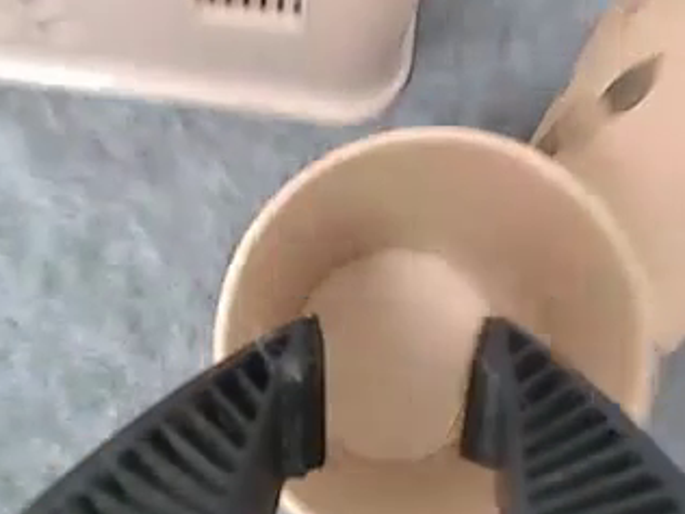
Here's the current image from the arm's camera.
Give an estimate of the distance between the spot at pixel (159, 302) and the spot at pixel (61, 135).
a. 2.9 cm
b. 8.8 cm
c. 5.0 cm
c. 5.0 cm
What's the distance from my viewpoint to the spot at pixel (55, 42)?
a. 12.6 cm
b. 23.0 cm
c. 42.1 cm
b. 23.0 cm
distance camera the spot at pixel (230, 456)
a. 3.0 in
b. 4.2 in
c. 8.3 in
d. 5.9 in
b. 4.2 in
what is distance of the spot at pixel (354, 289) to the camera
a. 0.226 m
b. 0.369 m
a. 0.226 m
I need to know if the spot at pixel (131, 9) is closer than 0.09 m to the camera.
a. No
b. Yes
a. No
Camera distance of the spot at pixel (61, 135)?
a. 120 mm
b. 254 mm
b. 254 mm
